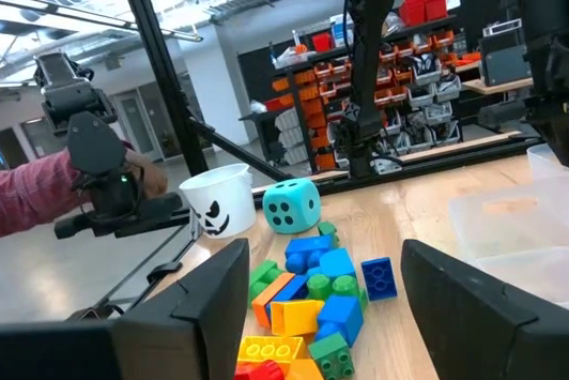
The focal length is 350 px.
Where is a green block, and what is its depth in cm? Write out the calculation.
Position in the image: (328, 351)
Edge pixels: (317, 366), (349, 352)
Apparent span = sqrt((349 - 317)^2 + (366 - 352)^2) = 35 px
Actual span ≈ 2.9 cm
Distance = focal length * actual span / apparent span = 350 * 2.9 / 35 = 29.0 cm
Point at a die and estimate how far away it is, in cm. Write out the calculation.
Position in the image: (292, 197)
Edge pixels: (264, 213), (319, 200)
Apparent span = sqrt((319 - 264)^2 + (213 - 200)^2) = 57 px
Actual span ≈ 10.4 cm
Distance = focal length * actual span / apparent span = 350 * 10.4 / 57 = 63.9 cm
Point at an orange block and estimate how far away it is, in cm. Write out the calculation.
Position in the image: (268, 293)
Edge pixels: (258, 320), (280, 274)
Apparent span = sqrt((280 - 258)^2 + (320 - 274)^2) = 51 px
Actual span ≈ 6.1 cm
Distance = focal length * actual span / apparent span = 350 * 6.1 / 51 = 41.9 cm
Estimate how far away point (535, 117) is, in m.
0.39
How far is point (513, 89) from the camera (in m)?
2.09
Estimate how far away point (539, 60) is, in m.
0.39
